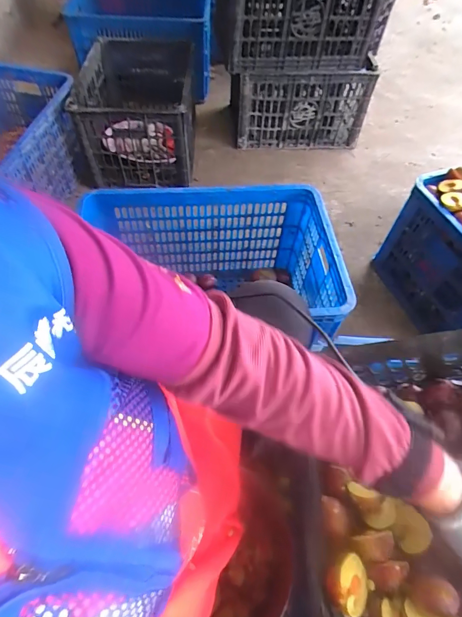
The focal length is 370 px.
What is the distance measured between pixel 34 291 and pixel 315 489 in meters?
0.45

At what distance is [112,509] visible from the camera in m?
0.26

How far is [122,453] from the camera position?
0.28m

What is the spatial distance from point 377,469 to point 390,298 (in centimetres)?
104.7

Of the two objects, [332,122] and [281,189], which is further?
[332,122]

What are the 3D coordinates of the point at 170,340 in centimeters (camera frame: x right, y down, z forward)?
(-4.4, 2.3, 27.5)

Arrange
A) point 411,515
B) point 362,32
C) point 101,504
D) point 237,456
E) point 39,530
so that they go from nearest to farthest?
1. point 39,530
2. point 101,504
3. point 411,515
4. point 237,456
5. point 362,32

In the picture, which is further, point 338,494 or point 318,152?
point 318,152

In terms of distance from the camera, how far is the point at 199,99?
1.47m

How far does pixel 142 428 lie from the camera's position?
305 millimetres

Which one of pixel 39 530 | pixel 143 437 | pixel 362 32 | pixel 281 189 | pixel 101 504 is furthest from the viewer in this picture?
pixel 362 32

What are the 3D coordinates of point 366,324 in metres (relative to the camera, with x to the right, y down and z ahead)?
(0.500, 0.060, 1.388)

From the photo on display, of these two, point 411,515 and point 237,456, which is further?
point 237,456

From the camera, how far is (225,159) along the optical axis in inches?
56.24

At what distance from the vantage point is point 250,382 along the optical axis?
310 mm

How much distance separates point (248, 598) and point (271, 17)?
133.5 centimetres

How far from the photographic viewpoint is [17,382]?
18.5 centimetres

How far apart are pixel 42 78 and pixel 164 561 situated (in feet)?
4.11

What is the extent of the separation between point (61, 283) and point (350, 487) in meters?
0.44

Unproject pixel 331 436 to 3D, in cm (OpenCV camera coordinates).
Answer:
(9.1, 11.5, 33.8)

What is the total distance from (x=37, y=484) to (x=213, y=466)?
0.36m

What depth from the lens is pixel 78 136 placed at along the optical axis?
3.443ft

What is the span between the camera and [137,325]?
261mm
